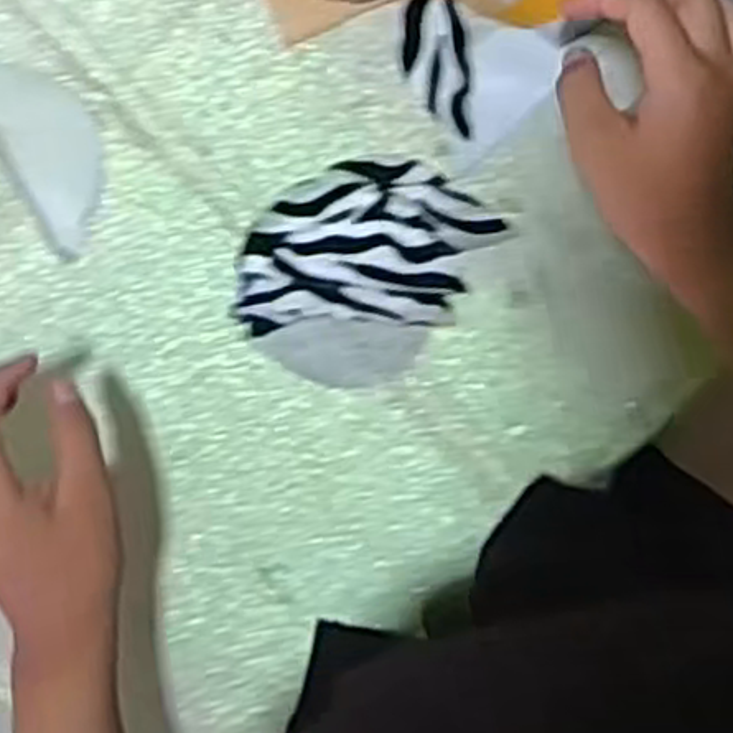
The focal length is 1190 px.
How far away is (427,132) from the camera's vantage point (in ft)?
2.07

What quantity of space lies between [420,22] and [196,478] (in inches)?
10.72

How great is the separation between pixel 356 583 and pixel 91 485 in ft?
0.58

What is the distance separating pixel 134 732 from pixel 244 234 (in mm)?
259

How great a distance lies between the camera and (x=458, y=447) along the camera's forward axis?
2.107 ft

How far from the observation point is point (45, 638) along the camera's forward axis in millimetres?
508

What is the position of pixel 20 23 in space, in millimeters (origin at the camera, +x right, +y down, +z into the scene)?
(-189, -186, 624)

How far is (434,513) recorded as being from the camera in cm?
64.2

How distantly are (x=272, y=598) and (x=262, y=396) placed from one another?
10.4 cm

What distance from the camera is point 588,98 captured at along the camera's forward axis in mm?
485

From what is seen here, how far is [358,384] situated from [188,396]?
0.09 m

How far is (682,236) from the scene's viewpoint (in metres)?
0.47

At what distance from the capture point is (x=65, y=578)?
1.663 feet

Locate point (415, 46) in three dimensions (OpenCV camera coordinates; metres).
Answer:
(0.027, -0.173, 0.630)

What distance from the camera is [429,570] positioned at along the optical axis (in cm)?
64.2

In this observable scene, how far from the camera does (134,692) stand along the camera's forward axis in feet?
2.08

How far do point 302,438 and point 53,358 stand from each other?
13.7 cm

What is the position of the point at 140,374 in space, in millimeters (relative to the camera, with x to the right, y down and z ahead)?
(-120, 4, 636)
